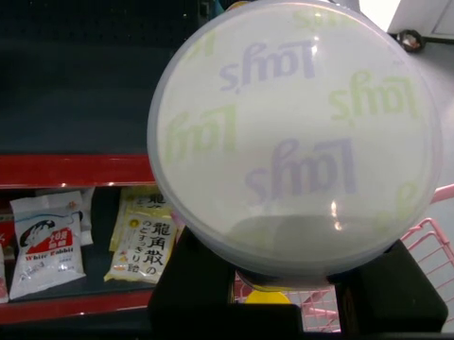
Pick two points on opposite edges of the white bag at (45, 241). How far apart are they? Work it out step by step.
Actual span ≈ 20.9 cm
Edges: (43, 195), (47, 288)
Span in the image = sqrt((47 - 43)^2 + (288 - 195)^2) = 93 px
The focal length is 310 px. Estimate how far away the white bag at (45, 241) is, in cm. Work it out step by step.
Depth = focal length * actual span / span in the image = 310 * 20.9 / 93 = 69.7 cm
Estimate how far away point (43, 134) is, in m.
0.380
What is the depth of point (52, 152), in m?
0.360
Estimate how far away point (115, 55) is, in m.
0.540
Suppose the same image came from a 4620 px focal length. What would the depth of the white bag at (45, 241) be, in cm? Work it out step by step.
Depth = focal length * actual span / span in the image = 4620 * 20.9 / 93 = 1038.3 cm
